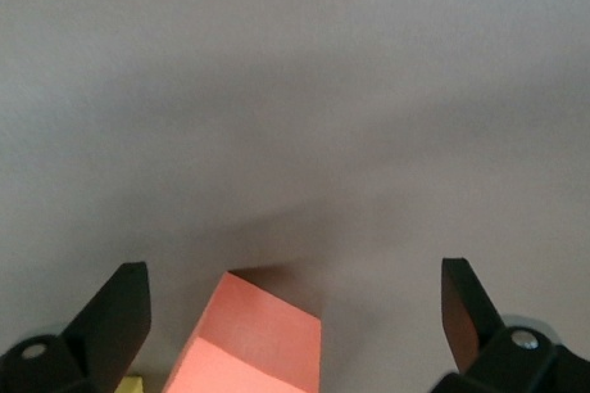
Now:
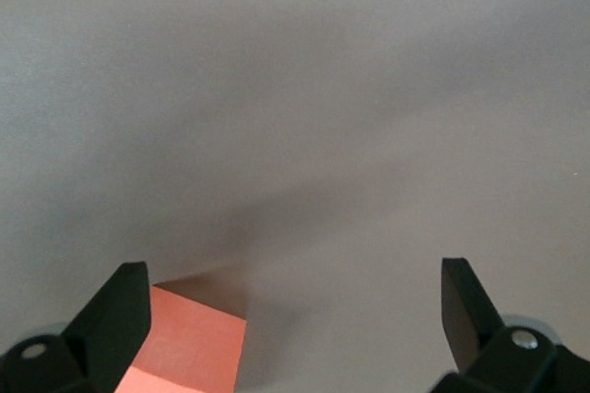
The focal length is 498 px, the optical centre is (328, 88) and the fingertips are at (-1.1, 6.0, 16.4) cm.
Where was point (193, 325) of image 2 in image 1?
[271, 315]
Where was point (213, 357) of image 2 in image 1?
[294, 351]
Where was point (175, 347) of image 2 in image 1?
[257, 335]
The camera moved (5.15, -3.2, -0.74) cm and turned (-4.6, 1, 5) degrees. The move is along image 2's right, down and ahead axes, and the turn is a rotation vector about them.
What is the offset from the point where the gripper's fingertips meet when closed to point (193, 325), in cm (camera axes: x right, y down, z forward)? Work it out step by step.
Same point in image 1: (271, 315)
Lens distortion: small
Without the rotation = (271, 315) rotated by (4.6, -1, -5) degrees = (282, 273)
Shift in x = 282 - 193 = 89 px
Pixels from centre = 282 - 328 = -46 px
Depth = (focal length * move right - pixels from centre * move ahead) / shift = (498 * 5.15 - (-46) * (-0.74)) / 89 = (2564.7 - 34.04) / 89 = 2530.66 / 89 = 28.4 cm
Right of the camera: about -7.8 cm
Down from the camera: about 13.7 cm
From the fingertips = (right, down, depth) - fingertips = (-7.8, 13.7, 28.4) - (-1.1, 6.0, 16.4) = (-6.7, 7.7, 12.0) cm
Between the fingers? no
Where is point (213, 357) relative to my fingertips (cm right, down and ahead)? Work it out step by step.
Same point in image 1: (294, 351)
Lens distortion: small
Without the rotation = (294, 351) rotated by (4.6, -1, -5) degrees = (307, 304)
Shift in x = 307 - 213 = 94 px
Pixels from centre = 307 - 328 = -21 px
Depth = (focal length * move right - pixels from centre * move ahead) / shift = (498 * 5.15 - (-21) * (-0.74)) / 94 = (2564.7 - 15.54) / 94 = 2549.16 / 94 = 27.1 cm
Right of the camera: about -6.3 cm
Down from the camera: about 14.9 cm
From the fingertips = (right, down, depth) - fingertips = (-6.3, 14.9, 27.1) - (-1.1, 6.0, 16.4) = (-5.2, 8.9, 10.7) cm
Between the fingers? no
